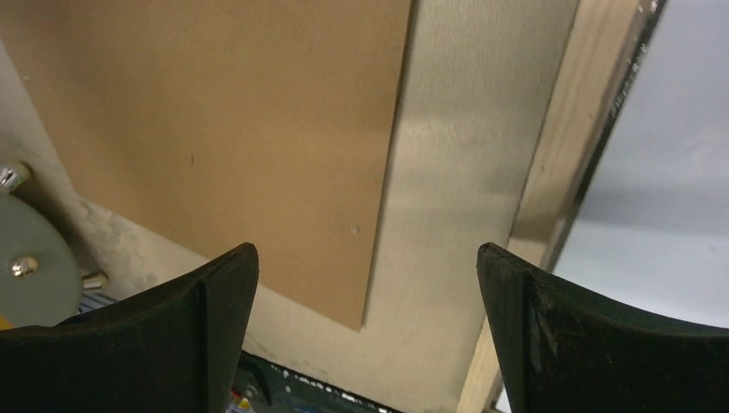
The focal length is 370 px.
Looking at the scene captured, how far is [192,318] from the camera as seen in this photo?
0.094 m

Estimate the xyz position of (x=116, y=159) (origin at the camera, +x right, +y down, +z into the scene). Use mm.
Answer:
(-203, -42, 294)

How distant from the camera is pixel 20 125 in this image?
0.338 m

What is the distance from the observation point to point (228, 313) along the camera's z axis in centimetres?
11.7

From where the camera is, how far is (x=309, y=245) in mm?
245

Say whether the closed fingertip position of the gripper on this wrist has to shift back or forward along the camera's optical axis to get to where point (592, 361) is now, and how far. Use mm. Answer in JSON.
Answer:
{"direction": "back", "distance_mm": 77}

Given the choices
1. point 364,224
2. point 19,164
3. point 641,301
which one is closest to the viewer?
point 641,301

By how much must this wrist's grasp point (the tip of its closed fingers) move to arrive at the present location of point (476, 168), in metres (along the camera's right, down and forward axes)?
(0.048, -0.035, 0.016)

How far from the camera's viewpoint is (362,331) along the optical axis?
11.00 inches

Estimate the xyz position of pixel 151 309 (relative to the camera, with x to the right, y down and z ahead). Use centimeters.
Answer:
(-4.9, 2.1, 8.2)

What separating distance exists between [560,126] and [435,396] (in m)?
0.228

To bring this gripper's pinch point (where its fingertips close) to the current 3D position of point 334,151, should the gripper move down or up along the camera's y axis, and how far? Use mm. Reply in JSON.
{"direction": "up", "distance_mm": 47}

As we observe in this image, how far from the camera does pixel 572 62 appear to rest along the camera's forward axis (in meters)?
0.128

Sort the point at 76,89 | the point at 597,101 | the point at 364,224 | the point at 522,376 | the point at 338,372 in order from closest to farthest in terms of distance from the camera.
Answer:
the point at 522,376 < the point at 597,101 < the point at 364,224 < the point at 76,89 < the point at 338,372

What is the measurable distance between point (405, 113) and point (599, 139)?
0.078m

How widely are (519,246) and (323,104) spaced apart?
116 millimetres

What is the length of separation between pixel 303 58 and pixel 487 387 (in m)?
0.207

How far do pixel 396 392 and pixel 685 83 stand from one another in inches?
11.07

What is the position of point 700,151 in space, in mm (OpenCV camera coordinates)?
(112, -21, 126)

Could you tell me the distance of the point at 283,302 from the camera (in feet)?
1.003

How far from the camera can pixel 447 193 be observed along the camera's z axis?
18.0cm

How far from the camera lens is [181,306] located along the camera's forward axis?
89 millimetres

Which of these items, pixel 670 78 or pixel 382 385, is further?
pixel 382 385

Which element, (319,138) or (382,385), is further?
(382,385)

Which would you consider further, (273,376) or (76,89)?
(273,376)

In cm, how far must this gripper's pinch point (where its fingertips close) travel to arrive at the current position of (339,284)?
11.1

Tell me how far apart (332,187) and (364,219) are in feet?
0.084
